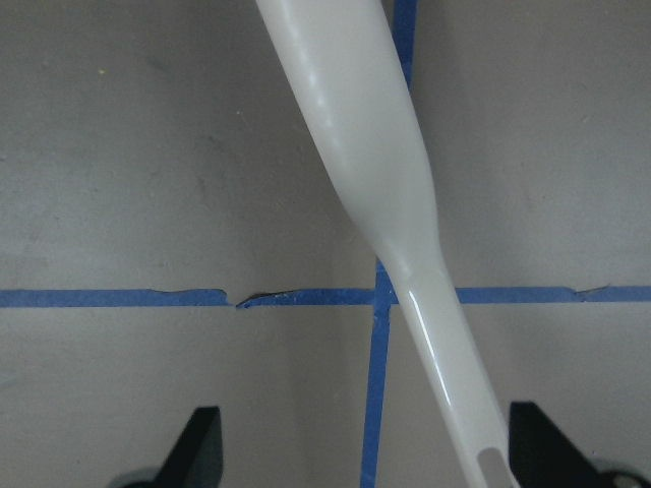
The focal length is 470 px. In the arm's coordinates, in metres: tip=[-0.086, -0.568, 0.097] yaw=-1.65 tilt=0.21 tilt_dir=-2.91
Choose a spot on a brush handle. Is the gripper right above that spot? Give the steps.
Brush handle: pixel (407, 225)
Spot straight below the gripper: (338, 300)
Error right in the picture ≈ 0.022 m
Error up in the picture ≈ 0.057 m
Picture right, in the arm's axes = (cos(yaw), sin(yaw)) = (cos(-1.65), sin(-1.65)) = (-0.079, -0.997)
Picture up, in the arm's axes = (-sin(yaw), cos(yaw)) = (0.997, -0.079)
Move = error right · picture right + error up · picture up = 0.022 · (-0.079, -0.997) + 0.057 · (0.997, -0.079) = (0.055, -0.026) m
Target = tip + move = (-0.086, -0.568) + (0.055, -0.026) = (-0.031, -0.594) m
Distance to move = √(0.055² + (-0.026)²) = 0.061 m
Lined up (within 0.02 m)? 0.061 ≥ 0.02, so no
